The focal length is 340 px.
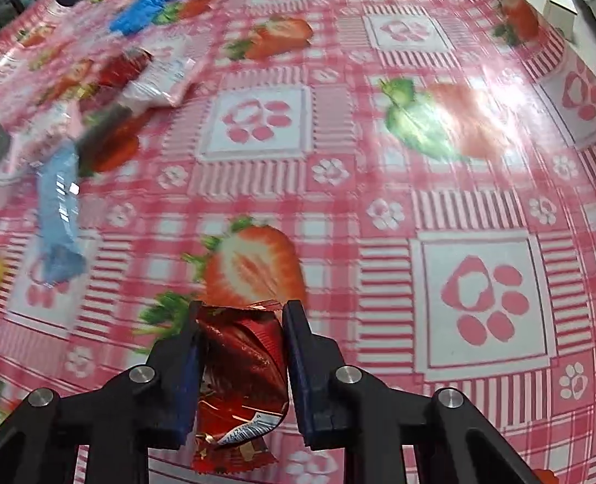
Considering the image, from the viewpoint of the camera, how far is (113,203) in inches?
7.68

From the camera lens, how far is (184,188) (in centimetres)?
19.3

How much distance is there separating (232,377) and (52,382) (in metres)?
0.130

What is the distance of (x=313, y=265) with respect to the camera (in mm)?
163

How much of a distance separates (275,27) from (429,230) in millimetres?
245

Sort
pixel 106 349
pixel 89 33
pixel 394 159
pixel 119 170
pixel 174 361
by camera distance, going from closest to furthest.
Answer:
pixel 174 361, pixel 106 349, pixel 394 159, pixel 119 170, pixel 89 33

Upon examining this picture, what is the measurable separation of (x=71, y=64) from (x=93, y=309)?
36.3cm

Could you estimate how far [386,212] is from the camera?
172mm

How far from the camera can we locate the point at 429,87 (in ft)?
0.698

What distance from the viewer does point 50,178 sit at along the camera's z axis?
0.183 metres

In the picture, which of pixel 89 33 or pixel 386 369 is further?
pixel 89 33

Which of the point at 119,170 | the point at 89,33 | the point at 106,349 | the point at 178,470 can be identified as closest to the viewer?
the point at 178,470

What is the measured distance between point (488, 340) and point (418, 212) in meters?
0.074

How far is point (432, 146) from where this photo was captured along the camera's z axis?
7.40 inches

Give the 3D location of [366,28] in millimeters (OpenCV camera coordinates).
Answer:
(70, -191, 261)

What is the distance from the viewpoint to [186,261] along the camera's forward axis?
0.170 metres

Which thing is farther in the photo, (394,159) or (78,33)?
(78,33)

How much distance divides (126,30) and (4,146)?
212 mm

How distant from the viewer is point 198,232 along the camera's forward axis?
0.178 metres

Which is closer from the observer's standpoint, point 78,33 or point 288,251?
point 288,251

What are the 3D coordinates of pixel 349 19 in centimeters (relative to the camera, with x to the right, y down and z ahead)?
(5.8, -21.1, 27.3)

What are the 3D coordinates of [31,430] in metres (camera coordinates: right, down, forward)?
(-0.052, 0.040, 0.044)

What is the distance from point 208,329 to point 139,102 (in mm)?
201
